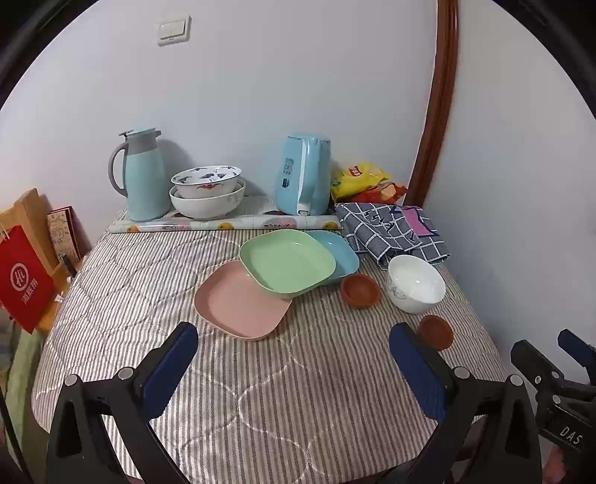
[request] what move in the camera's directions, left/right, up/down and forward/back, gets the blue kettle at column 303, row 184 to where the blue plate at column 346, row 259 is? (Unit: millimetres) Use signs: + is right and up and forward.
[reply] (87, -161, -16)
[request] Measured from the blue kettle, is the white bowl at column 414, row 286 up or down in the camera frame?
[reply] down
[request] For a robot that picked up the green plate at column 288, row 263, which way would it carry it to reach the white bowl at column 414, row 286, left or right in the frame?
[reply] right
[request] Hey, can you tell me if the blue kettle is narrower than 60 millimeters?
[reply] no
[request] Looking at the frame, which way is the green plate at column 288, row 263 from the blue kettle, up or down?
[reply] down
